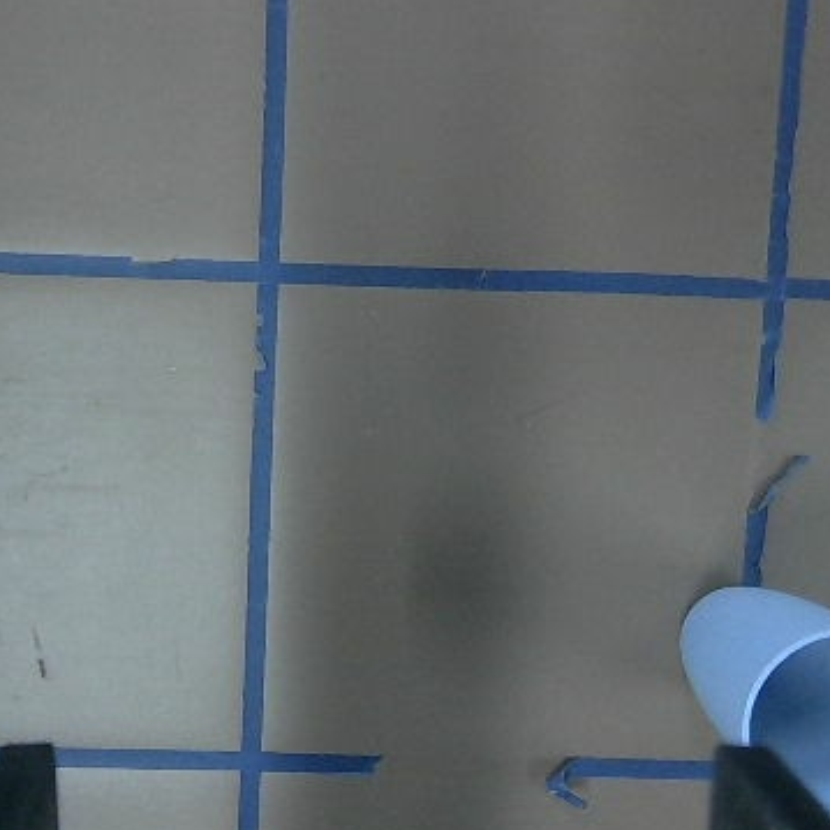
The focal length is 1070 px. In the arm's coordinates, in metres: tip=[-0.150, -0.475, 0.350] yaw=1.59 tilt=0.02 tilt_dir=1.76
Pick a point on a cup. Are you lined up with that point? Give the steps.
Cup: pixel (798, 680)
Going straight down, the gripper lands at: (304, 430)
Gap right in the image ≈ 0.233 m
Gap up in the image ≈ -0.121 m
Image right, in the arm's axes = (cos(yaw), sin(yaw)) = (cos(1.59), sin(1.59)) = (-0.019, 1.000)
Image up, in the arm's axes = (-sin(yaw), cos(yaw)) = (-1.000, -0.019)
Move = gap right * image right + gap up * image up = 0.233 * (-0.019, 1.000) + (-0.121) * (-1.000, -0.019) = (0.117, 0.235) m
Target = tip + move = (-0.150, -0.475) + (0.117, 0.235) = (-0.033, -0.240) m
Distance to move = sqrt(0.117^2 + 0.235^2) = 0.263 m
Lined up (within 0.02 m)? 0.263 >= 0.02, so no
